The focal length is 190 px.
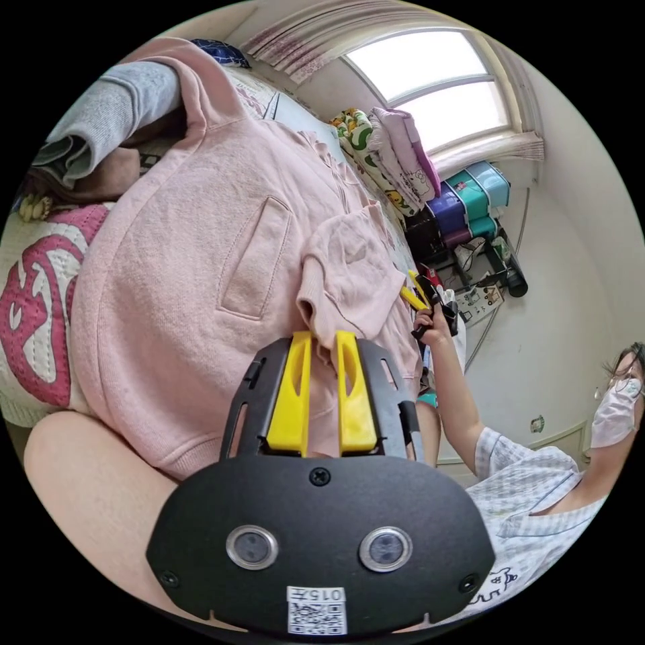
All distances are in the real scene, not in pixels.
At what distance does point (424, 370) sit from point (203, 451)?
764 millimetres

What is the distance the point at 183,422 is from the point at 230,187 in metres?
0.269

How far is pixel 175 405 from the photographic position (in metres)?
0.114

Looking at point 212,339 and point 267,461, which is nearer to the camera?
point 267,461

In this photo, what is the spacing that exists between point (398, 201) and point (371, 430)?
6.591 ft

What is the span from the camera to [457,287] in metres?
2.319

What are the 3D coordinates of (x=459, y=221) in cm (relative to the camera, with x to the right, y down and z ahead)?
(169.1, -134.8, 176.4)

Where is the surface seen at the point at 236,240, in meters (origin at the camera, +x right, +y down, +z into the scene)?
(-0.101, -0.102, 0.189)

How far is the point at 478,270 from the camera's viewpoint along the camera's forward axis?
204.2 cm

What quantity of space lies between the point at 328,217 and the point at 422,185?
63.32 inches

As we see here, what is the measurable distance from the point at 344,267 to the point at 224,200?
0.237 m

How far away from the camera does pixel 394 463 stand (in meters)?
0.048

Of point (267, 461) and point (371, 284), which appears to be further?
point (371, 284)

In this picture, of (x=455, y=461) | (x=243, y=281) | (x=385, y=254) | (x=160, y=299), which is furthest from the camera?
(x=455, y=461)

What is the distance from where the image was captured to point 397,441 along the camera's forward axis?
0.197 feet

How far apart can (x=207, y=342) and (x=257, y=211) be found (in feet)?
0.621

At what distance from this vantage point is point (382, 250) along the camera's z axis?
590 mm

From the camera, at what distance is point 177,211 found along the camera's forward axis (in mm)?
130

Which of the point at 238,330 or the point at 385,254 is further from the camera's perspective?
the point at 385,254

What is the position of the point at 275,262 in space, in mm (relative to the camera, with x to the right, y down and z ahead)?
(-57, -79, 211)

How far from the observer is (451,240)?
6.644 ft

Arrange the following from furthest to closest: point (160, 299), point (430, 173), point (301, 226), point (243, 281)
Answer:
point (430, 173), point (301, 226), point (243, 281), point (160, 299)

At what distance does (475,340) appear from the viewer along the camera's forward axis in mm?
2139
